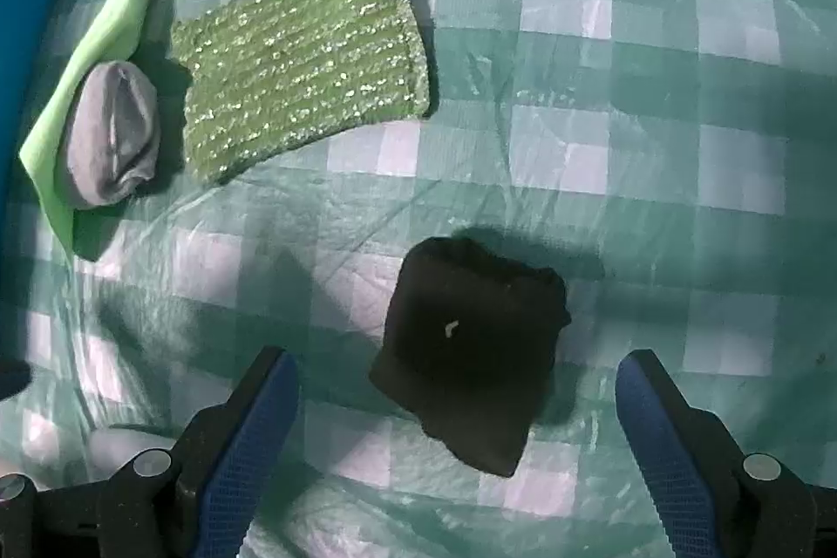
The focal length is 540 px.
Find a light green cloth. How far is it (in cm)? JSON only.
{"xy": [48, 143], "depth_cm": 17.2}
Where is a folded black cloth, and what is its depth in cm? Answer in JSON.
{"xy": [474, 350], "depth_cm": 14.2}
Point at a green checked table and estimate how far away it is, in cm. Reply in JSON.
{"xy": [740, 92], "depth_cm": 17.2}
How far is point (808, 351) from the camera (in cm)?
16.0
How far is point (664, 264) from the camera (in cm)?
17.3
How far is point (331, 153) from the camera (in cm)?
19.6
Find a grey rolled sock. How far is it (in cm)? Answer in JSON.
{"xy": [117, 136], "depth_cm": 18.2}
